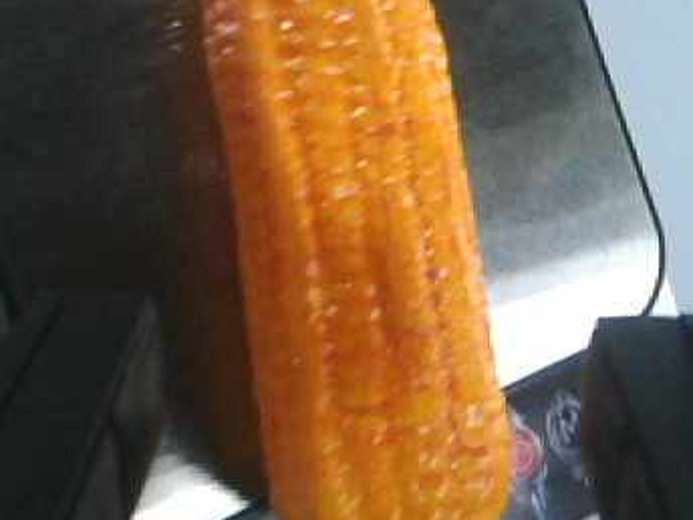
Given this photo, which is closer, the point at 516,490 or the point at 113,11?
the point at 113,11

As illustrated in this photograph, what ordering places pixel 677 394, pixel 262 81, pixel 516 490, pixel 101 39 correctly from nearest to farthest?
1. pixel 677 394
2. pixel 262 81
3. pixel 101 39
4. pixel 516 490

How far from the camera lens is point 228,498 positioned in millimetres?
192

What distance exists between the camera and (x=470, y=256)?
0.170 meters

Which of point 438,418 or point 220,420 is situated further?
point 220,420

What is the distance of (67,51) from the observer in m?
0.181

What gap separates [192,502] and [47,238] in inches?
2.16

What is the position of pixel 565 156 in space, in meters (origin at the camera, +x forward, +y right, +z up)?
(0.217, 0.049, 0.023)

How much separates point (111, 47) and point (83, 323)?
92 mm

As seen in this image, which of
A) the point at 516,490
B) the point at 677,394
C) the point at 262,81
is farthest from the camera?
the point at 516,490

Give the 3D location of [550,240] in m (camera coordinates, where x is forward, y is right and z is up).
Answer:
(0.216, 0.045, 0.004)

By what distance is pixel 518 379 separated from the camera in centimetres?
21.4

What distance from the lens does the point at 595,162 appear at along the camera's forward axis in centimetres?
21.9

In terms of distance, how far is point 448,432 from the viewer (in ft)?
0.538

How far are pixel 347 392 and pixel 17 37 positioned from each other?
0.286 ft

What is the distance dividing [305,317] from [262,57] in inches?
1.68

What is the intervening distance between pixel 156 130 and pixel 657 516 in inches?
5.02

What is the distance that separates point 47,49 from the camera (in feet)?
0.591

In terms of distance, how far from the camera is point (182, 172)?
0.188 metres

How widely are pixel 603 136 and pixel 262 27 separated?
9.5 cm

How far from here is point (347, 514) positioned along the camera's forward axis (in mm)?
161

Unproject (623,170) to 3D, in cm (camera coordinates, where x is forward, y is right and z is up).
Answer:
(22.2, 6.3, 2.0)

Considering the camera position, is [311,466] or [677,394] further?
[311,466]
